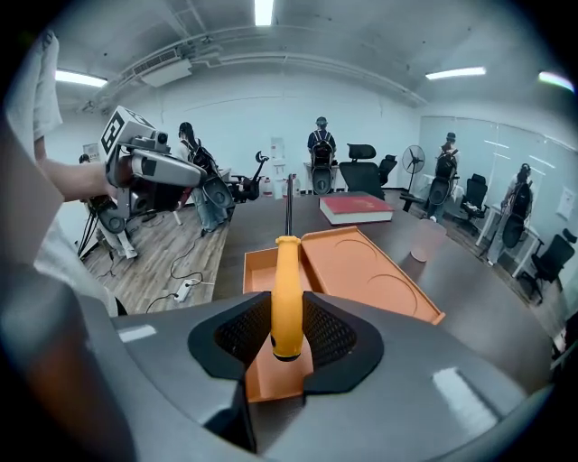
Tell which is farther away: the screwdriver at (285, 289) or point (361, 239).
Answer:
point (361, 239)
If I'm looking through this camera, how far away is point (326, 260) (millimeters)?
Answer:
approximately 232 millimeters
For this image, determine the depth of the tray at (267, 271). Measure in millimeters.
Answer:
approximately 289 millimeters
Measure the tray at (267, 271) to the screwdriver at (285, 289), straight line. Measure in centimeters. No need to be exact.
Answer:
approximately 20 centimeters
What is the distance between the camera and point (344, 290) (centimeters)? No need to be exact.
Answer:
approximately 18 centimeters
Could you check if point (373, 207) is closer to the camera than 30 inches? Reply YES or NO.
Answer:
YES
